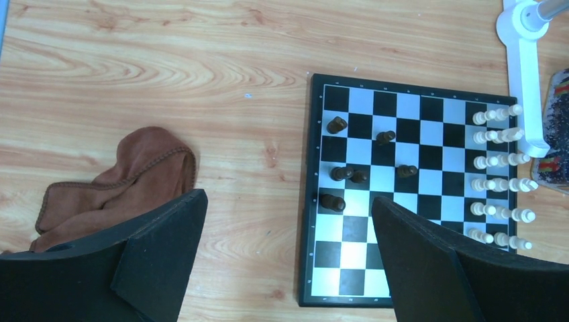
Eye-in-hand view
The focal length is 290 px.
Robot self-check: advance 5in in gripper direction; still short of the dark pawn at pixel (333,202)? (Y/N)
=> N.
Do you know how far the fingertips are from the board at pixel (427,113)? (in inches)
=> 11.7
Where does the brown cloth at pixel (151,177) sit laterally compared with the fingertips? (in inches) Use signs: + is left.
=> +5.7
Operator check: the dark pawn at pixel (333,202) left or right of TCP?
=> right
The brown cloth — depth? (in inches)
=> 11.8
